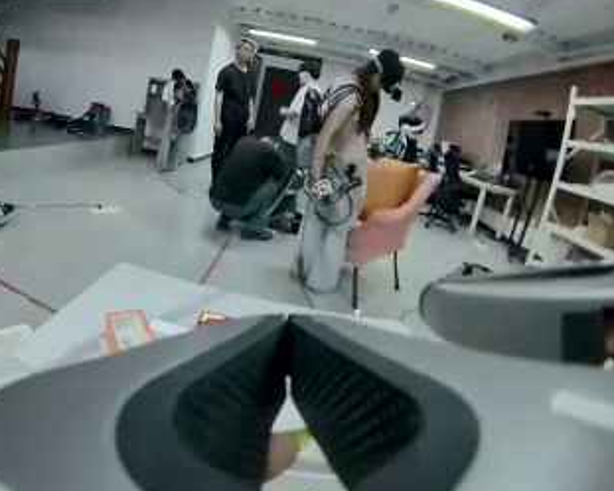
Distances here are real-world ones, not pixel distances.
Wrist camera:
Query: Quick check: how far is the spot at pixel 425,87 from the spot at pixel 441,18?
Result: 7.6 ft
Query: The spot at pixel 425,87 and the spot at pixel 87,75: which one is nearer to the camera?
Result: the spot at pixel 87,75
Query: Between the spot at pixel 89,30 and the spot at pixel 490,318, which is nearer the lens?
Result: the spot at pixel 490,318
